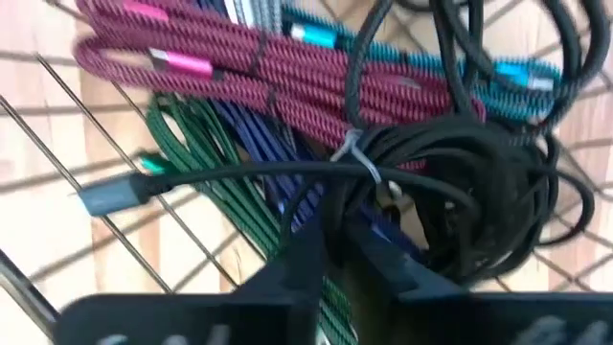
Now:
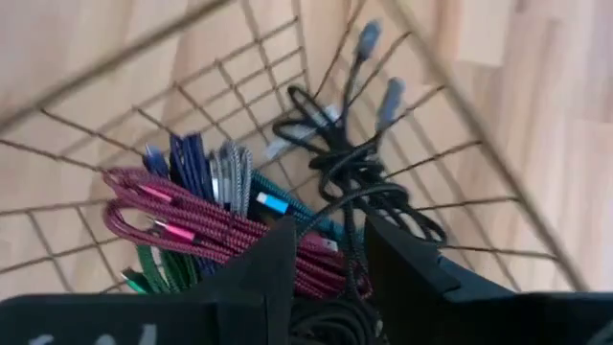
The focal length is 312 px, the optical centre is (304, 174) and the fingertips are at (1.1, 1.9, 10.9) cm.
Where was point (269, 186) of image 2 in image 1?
[305, 14]
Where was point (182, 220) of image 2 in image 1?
[189, 43]
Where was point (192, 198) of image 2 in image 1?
[197, 10]
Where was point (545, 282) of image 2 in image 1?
out of view
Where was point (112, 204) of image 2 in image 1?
[86, 41]
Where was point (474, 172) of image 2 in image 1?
out of view
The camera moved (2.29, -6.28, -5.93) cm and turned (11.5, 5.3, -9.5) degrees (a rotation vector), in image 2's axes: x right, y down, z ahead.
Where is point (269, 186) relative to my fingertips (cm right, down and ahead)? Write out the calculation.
Match in image 1: (305, 14)
Lens distortion: small
With the camera's turn undone = (305, 14) rotated by (-11.5, -5.3, 9.5) degrees = (297, 86)
Disparity in y = 86 - 186 = -100 px
Pixels from centre = 86 - 174 = -88 px
Depth = (focal length * move down - pixels from centre * move ahead) / disparity = (312 * (-6.28) - (-88) * (-5.93)) / (-100) = (-1959.36 - 521.84) / (-100) = -2481.2 / (-100) = 24.8 cm
Right of the camera = (x - centre x) * depth / focal length = (269 - 304) * 24.8 / 312 = -2.8 cm
Down from the camera = (y - centre y) * depth / focal length = (186 - 174) * 24.8 / 312 = 1.0 cm
Offset = (right, down, depth) - fingertips = (-2.8, 1.0, 24.8) - (1.1, 1.9, 10.9) = (-3.9, -0.9, 13.9) cm
Between the fingers? no
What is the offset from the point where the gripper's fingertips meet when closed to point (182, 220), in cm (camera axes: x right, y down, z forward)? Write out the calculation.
Match in image 1: (189, 43)
Lens distortion: small
With the camera's turn undone = (189, 43) rotated by (-11.5, -5.3, 9.5) degrees = (182, 90)
Disparity in y = 90 - 220 = -130 px
Pixels from centre = 90 - 174 = -84 px
Depth = (focal length * move down - pixels from centre * move ahead) / disparity = (312 * (-6.28) - (-84) * (-5.93)) / (-130) = (-1959.36 - 498.12) / (-130) = -2457.48 / (-130) = 18.9 cm
Right of the camera = (x - centre x) * depth / focal length = (182 - 304) * 18.9 / 312 = -7.4 cm
Down from the camera = (y - centre y) * depth / focal length = (220 - 174) * 18.9 / 312 = 2.8 cm
Offset = (right, down, depth) - fingertips = (-7.4, 2.8, 18.9) - (1.1, 1.9, 10.9) = (-8.5, 0.9, 8.0) cm
Between the fingers? no
